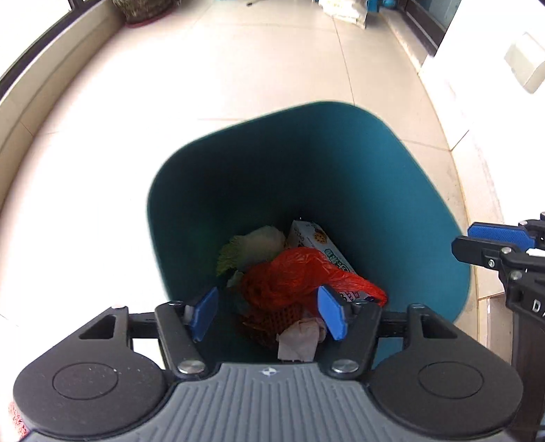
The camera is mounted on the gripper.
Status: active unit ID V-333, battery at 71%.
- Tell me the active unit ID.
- V-333.
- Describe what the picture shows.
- A dark gripper is positioned over a teal bin holding a few pieces of rubbish, including a crumpled red plastic bag, on a light tiled floor.
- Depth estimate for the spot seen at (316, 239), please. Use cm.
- 36.1 cm
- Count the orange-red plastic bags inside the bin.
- One.
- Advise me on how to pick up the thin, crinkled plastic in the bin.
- Pinch a loose fold gently and lift it slowly so it doesn't tear or drag other items along.
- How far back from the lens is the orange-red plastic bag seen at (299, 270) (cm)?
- 27.7 cm
